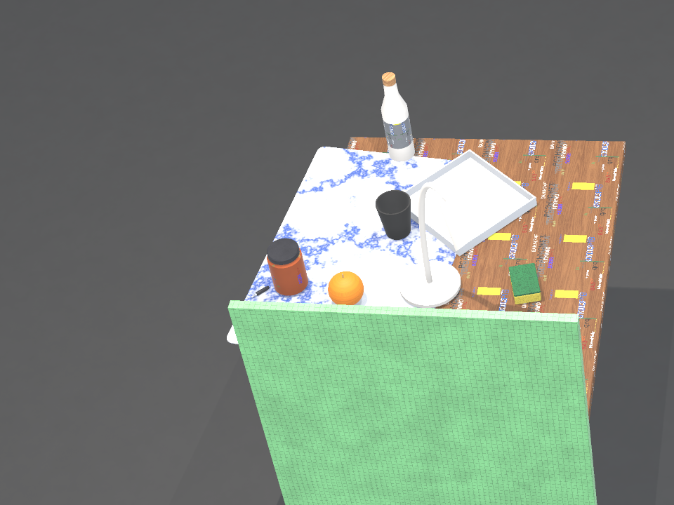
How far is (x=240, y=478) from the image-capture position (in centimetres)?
447.2

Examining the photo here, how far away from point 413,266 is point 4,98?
217.6cm

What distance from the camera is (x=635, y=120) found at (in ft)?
16.931

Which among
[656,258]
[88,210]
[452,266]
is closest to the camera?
[452,266]

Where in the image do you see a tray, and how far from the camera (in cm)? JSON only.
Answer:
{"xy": [474, 189], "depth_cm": 411.3}

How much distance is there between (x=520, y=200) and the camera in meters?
4.064

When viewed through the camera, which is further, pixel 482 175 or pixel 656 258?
pixel 656 258

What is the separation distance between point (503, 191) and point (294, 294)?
53.3 centimetres

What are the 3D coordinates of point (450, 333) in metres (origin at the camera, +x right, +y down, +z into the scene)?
(0.211, 0.151, 3.406)

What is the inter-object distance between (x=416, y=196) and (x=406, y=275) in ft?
0.863

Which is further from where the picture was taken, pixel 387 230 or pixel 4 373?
pixel 4 373

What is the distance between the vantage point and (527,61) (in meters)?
5.420

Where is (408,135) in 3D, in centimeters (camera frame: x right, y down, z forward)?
(16.4, -26.9, 418.0)

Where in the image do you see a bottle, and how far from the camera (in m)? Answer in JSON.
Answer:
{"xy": [396, 121], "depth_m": 4.136}

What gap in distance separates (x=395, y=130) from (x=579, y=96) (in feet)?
4.148

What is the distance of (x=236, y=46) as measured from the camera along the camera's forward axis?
5.694 metres

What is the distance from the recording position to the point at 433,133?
17.253 feet

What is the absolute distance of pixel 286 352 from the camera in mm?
3542

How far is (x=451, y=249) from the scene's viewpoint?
399.3cm
